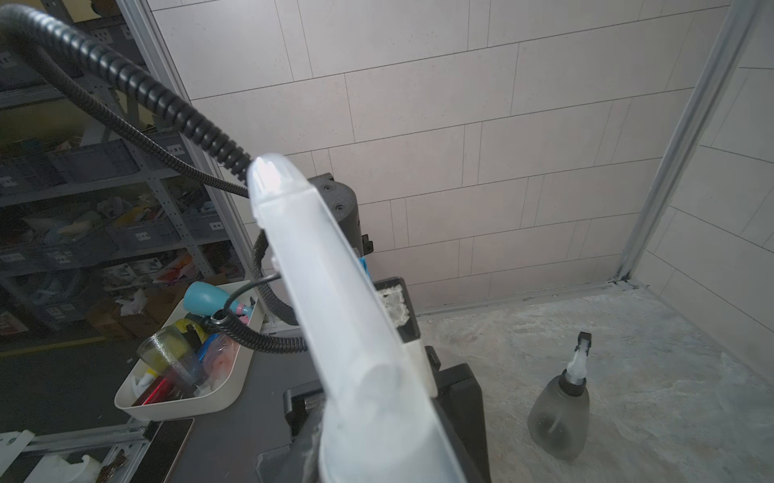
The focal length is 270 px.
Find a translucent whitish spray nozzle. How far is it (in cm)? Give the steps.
Position in the image: (576, 368)
Edges: (573, 383), (586, 332)
Span in the image = √((586 − 573)² + (383 − 332)²) = 53 px
True span ≈ 7.4 cm
Distance = focal length × true span ÷ span in the image = 270 × 7.4 ÷ 53 = 37.7 cm
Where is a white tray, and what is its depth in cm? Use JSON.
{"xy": [202, 405], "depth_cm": 58.0}
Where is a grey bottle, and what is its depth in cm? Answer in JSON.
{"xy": [557, 421], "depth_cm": 44.0}
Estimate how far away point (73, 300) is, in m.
2.096
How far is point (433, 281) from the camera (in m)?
0.791
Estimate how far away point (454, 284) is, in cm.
80.2
